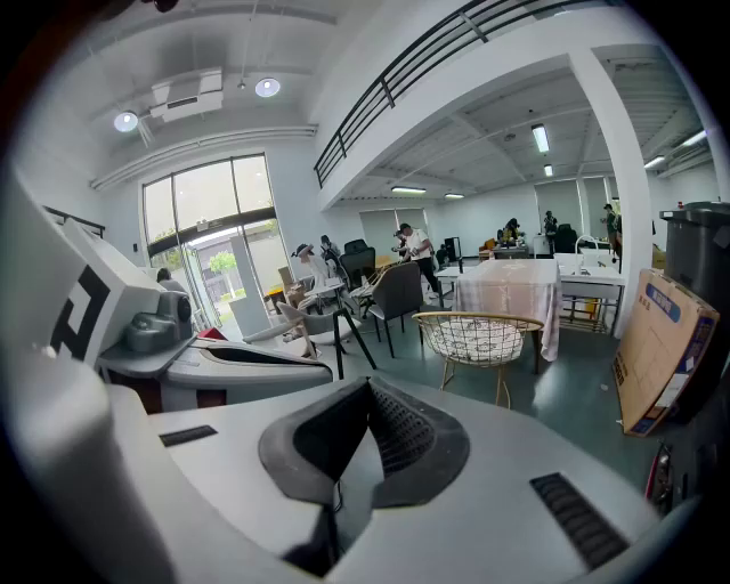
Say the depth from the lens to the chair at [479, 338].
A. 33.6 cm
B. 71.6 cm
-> B.
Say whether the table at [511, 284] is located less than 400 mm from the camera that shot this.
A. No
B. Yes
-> A.
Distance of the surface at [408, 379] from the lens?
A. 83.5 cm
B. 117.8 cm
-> B.
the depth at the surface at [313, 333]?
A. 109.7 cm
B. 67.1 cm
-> A.
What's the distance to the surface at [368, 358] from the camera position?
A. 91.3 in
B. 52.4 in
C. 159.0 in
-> B.
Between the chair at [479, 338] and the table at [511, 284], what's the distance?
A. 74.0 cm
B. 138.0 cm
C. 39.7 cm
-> C.
